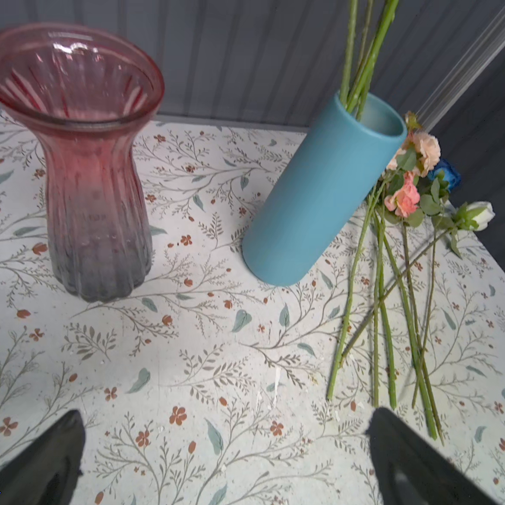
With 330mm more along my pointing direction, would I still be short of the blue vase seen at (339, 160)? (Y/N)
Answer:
N
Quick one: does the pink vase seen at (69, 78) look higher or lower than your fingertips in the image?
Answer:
higher
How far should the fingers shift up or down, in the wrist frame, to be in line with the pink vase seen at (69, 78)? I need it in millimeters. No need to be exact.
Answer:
102 up
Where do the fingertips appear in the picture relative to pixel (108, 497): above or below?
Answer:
above
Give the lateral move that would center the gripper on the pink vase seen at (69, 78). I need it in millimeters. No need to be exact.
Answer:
108 to the left
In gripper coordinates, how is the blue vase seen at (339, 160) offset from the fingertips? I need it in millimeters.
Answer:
98 to the right, 46 up, 196 forward
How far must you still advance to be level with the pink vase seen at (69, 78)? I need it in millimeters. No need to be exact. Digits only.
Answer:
168
